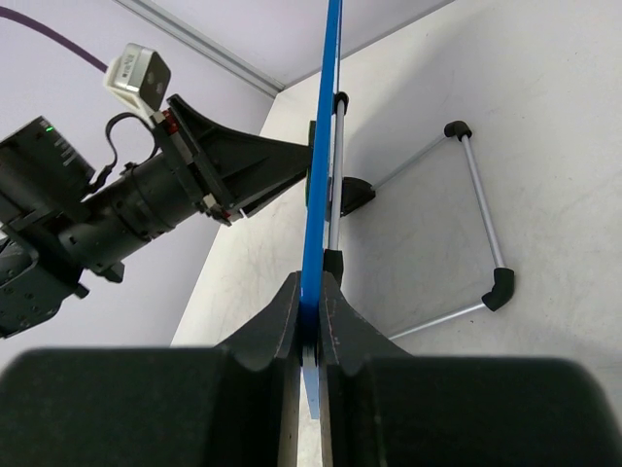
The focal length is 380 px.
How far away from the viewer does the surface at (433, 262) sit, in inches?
10.8 in, roughly.

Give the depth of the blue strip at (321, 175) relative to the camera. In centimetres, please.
Depth: 12.7 cm.

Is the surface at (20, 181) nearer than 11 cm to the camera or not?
no

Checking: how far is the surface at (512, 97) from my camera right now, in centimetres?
I'd estimate 27.1 cm.

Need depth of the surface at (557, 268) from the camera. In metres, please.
0.201 m or so.

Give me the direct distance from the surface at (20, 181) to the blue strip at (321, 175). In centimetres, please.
Roughly 24.9 cm.

